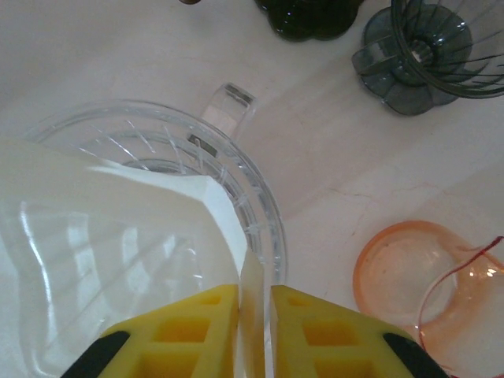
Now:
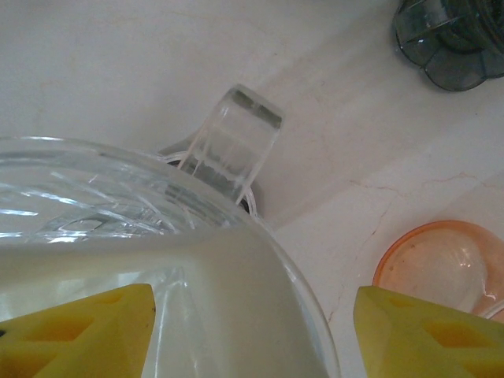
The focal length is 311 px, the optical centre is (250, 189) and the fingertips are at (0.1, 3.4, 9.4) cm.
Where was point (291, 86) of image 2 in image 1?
[280, 112]
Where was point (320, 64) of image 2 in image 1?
[303, 96]
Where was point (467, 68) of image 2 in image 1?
[418, 98]
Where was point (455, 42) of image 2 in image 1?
[407, 78]
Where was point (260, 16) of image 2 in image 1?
[254, 60]
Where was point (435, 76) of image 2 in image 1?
[394, 105]
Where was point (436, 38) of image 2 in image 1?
[391, 76]
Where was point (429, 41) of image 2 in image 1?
[386, 78]
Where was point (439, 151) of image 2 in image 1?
[404, 164]
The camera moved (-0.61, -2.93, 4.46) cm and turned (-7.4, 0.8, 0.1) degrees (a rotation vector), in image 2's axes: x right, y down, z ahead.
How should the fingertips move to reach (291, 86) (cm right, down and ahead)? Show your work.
Same point in image 1: (280, 112)
Lens distortion: small
Corrected for the turn = (280, 112) rotated by (7.4, -0.8, -0.1) degrees = (277, 68)
Shift in y = 68 - 86 = -18 px
Pixels from centre = 68 - 189 = -121 px
Depth = (focal length * move down - pixels from centre * move ahead) / shift = (311 * (-2.93) - (-121) * 4.46) / (-18) = (-911.23 - (-539.66)) / (-18) = -371.57 / (-18) = 20.6 cm
Right of the camera = (x - centre x) * depth / focal length = (291 - 250) * 20.6 / 311 = 2.7 cm
Down from the camera = (y - centre y) * depth / focal length = (86 - 189) * 20.6 / 311 = -6.8 cm
From the fingertips = (right, down, depth) - fingertips = (2.7, -6.8, 20.6) - (0.1, 3.4, 9.4) = (2.6, -10.2, 11.2) cm
Between the fingers? no
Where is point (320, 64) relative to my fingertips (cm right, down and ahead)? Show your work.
Same point in image 1: (303, 96)
Lens distortion: small
Corrected for the turn = (303, 96) rotated by (7.4, -0.8, -0.1) degrees = (301, 50)
Shift in x = 301 - 320 = -19 px
Pixels from centre = 301 - 250 = 51 px
Depth = (focal length * move right - pixels from centre * move ahead) / shift = (311 * (-0.61) - 51 * 4.46) / (-19) = (-189.71 - 227.46) / (-19) = -417.17 / (-19) = 22.0 cm
Right of the camera = (x - centre x) * depth / focal length = (320 - 250) * 22.0 / 311 = 5.0 cm
Down from the camera = (y - centre y) * depth / focal length = (64 - 189) * 22.0 / 311 = -8.8 cm
From the fingertips = (right, down, depth) - fingertips = (5.0, -8.8, 22.0) - (0.1, 3.4, 9.4) = (4.9, -12.2, 12.6) cm
Between the fingers? no
